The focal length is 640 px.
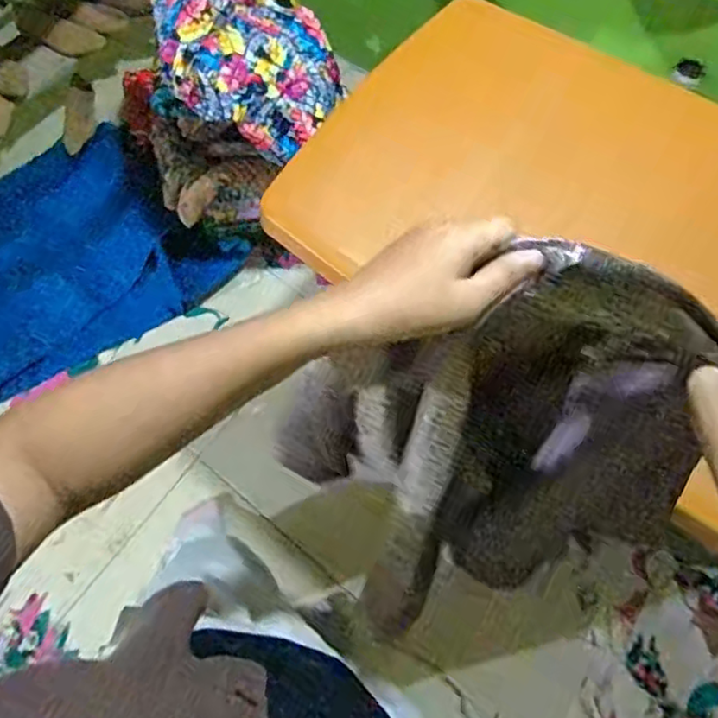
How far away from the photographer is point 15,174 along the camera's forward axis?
4.747 ft

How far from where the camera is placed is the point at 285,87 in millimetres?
947

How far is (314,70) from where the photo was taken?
0.967 meters

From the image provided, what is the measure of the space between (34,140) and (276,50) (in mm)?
841

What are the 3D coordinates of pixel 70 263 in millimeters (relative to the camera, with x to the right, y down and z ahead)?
(-651, -224, 1363)

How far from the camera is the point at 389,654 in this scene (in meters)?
1.213

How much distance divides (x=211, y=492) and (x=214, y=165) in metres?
0.623

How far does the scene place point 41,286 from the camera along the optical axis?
53.86 inches

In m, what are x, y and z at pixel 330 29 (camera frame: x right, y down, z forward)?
(-0.072, -0.794, 1.396)

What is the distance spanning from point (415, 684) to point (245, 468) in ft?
1.508

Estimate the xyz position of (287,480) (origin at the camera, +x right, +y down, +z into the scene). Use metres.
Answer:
(-0.146, 0.215, 1.278)

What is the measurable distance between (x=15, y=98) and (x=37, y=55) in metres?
0.116

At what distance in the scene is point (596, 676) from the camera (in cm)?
122.0

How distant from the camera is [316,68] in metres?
0.969

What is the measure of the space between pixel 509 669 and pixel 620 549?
283mm

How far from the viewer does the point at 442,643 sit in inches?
48.25

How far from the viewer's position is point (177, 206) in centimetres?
118.7
